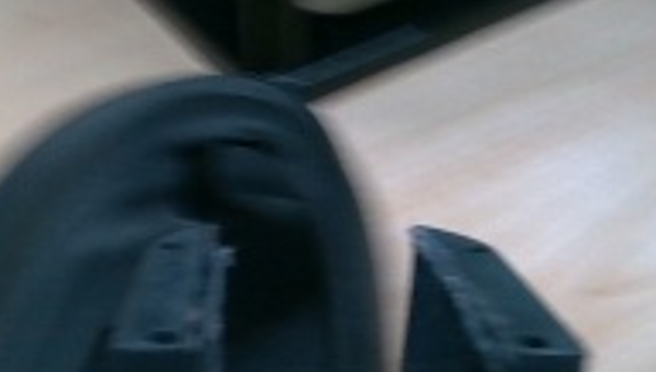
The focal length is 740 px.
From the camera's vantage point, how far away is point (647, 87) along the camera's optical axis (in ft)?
0.867

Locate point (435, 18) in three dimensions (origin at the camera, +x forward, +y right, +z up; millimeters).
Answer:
(274, 37, 59)

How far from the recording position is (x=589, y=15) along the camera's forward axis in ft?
0.977

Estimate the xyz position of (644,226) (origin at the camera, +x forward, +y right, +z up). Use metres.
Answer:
(0.217, 0.087, -0.012)

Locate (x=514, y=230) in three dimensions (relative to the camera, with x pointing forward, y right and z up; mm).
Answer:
(215, 51, -13)

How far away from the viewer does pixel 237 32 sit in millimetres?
267

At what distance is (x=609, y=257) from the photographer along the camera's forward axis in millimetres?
208

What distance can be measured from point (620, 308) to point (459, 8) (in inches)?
5.11

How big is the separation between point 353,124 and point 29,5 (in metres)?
0.158

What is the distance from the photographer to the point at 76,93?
26.2 cm

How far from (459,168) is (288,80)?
0.062m

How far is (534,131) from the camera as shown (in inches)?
9.73

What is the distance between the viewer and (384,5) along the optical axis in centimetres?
27.9

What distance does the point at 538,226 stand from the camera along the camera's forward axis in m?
0.216

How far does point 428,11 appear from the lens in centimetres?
27.7
